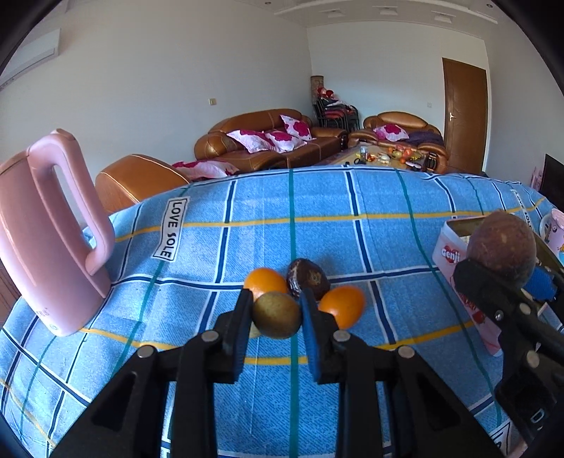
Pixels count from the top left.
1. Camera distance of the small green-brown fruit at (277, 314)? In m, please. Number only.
0.101
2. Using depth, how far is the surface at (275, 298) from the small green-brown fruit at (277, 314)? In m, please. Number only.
0.009
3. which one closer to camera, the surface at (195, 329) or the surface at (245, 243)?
surface at (195, 329)
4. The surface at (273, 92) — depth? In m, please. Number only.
2.761
